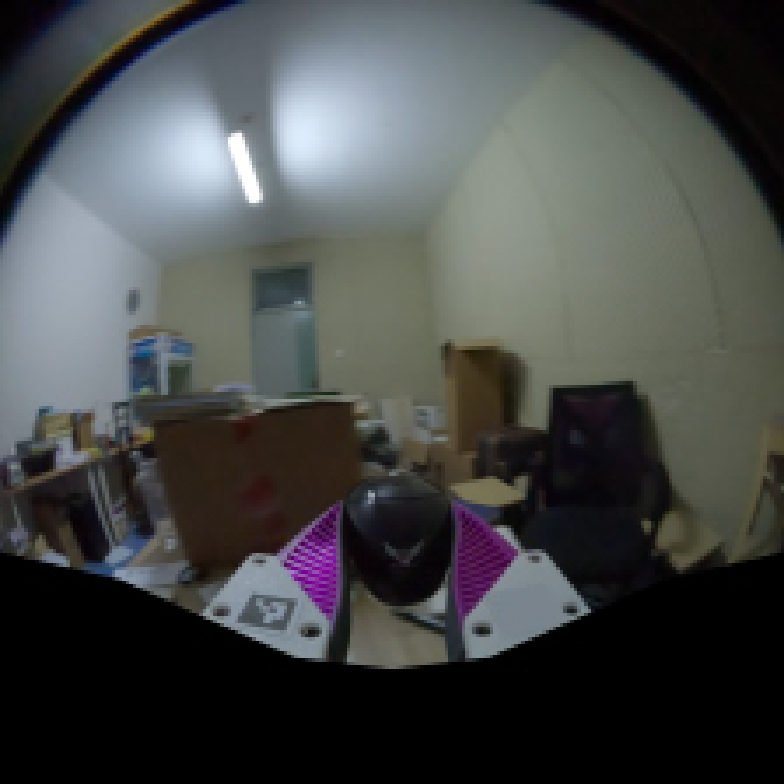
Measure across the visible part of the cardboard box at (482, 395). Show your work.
Actual span ~ 43.0 cm
Opposite edges: (446, 395), (502, 395)
Apparent span = 502 - 446 = 56 px
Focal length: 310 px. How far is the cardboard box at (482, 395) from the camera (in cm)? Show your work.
Depth = focal length * actual span / apparent span = 310 * 43.0 / 56 = 238.0 cm
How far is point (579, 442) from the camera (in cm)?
119.6
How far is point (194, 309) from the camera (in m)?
3.58
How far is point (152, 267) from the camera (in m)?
3.10
